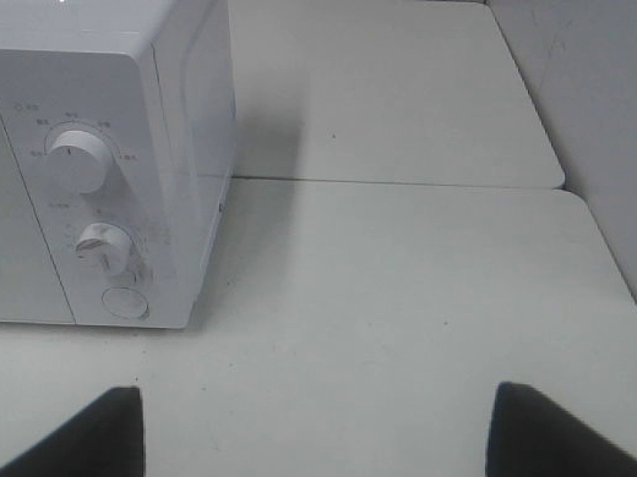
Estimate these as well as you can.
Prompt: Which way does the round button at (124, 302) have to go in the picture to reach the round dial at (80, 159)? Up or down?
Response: Up

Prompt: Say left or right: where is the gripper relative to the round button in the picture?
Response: Right

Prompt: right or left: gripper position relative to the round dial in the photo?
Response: Right

